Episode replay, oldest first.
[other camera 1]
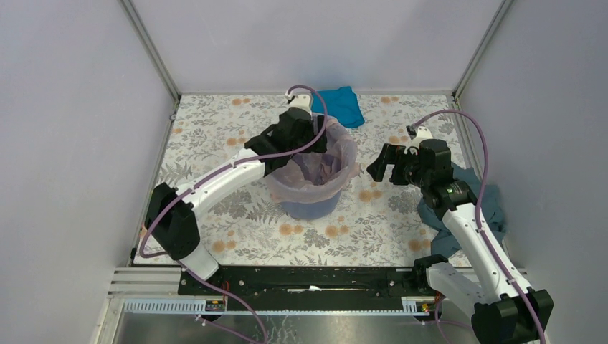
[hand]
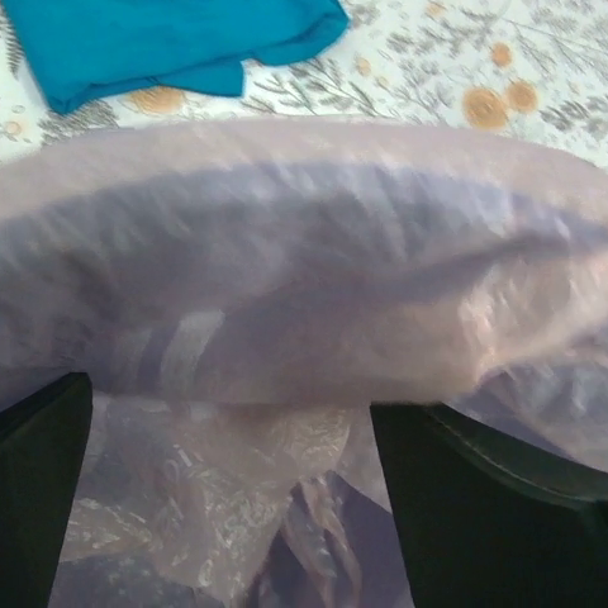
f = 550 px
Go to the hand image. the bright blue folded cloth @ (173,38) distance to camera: 36 cm
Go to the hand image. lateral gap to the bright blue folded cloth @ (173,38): left: 4 cm
